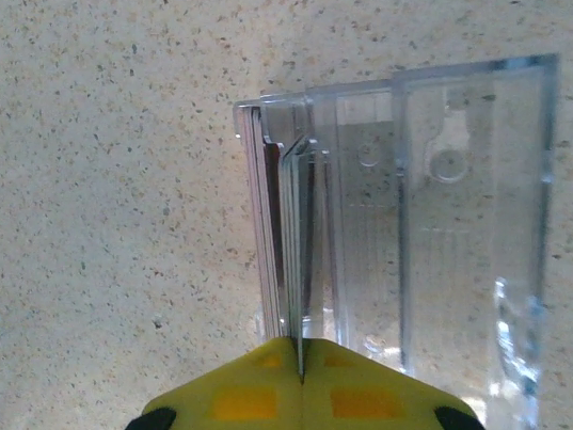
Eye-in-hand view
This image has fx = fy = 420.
Input: Where along the depth axis is the spot at pixel (x=6, y=369), counting from the camera?
Output: 35.0 centimeters
Input: Given the spot at pixel (x=226, y=203) and the spot at pixel (x=297, y=188), return the one farther from the camera.
Output: the spot at pixel (x=226, y=203)
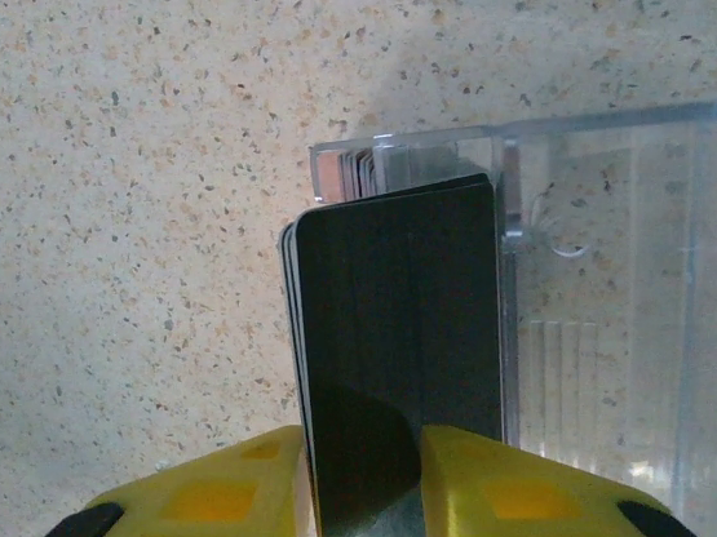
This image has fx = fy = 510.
Input: Where along the depth axis is the spot at pixel (x=17, y=3), counting from the camera?
Output: 18.0 centimeters
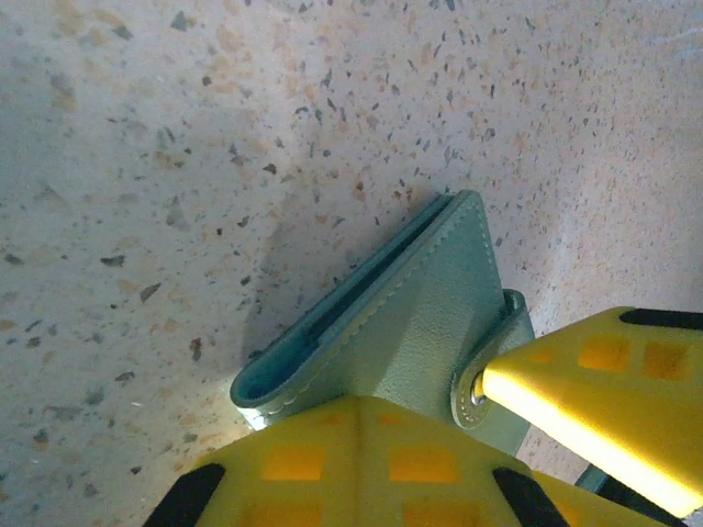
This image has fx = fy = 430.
Input: Where along the depth axis is the spot at pixel (x=176, y=125), counting from the camera?
Output: 6.7 centimeters
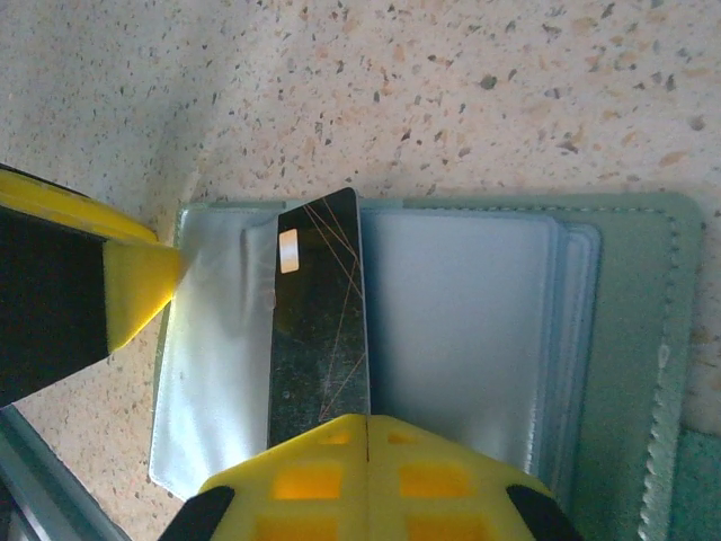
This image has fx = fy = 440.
Input: Where along the depth axis is the spot at pixel (x=263, y=98), counting from the camera?
Output: 14.5 centimeters
